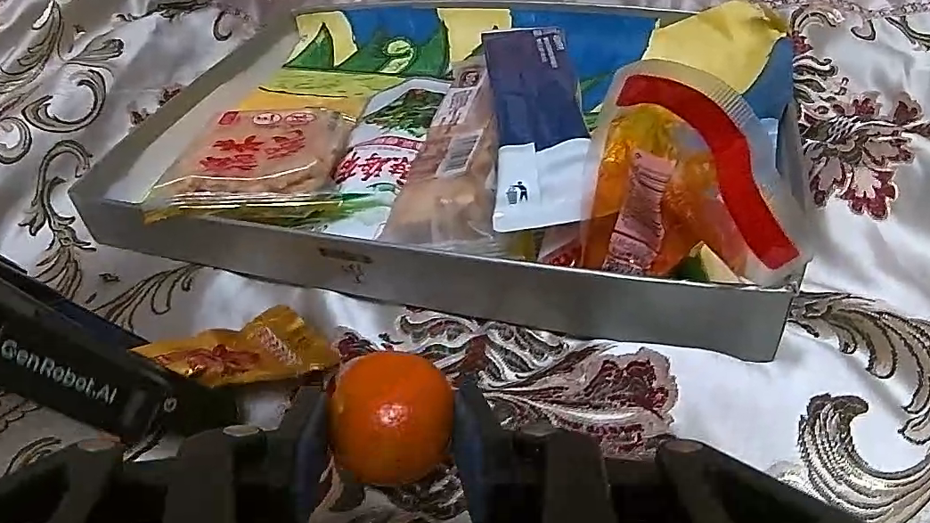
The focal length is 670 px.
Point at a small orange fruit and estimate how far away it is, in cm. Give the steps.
Location: (389, 403)
Opposite edges: (391, 351), (391, 485)
Size in the image = 485 - 351 = 134 px
Actual size ~ 2.9 cm
Depth = focal length * actual size / size in the image = 670 * 2.9 / 134 = 14.5 cm
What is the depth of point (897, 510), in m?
0.138
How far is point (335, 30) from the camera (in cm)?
49.3
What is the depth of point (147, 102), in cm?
47.0
